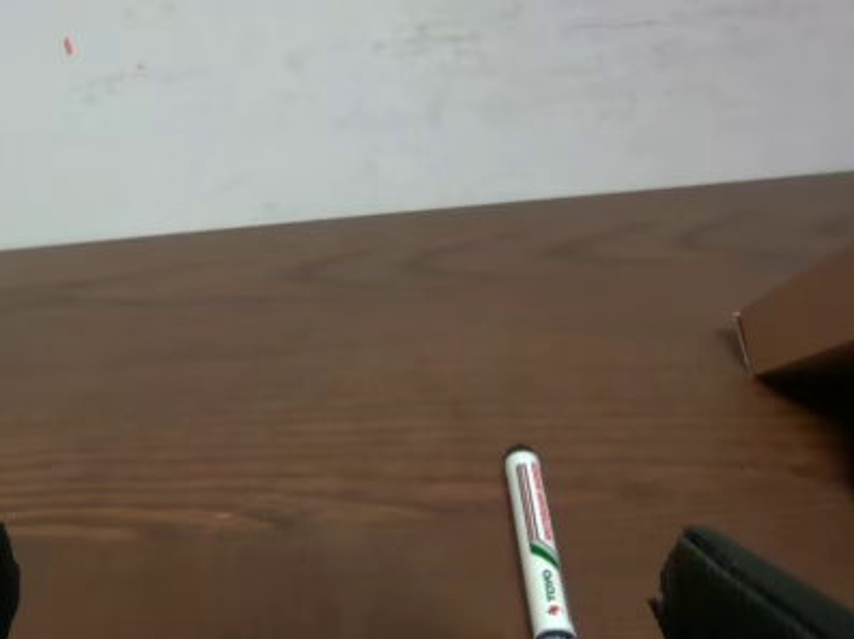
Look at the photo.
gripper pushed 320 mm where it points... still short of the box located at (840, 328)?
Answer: no
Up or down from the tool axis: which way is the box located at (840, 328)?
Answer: down
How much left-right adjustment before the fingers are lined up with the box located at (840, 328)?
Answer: 221 mm right
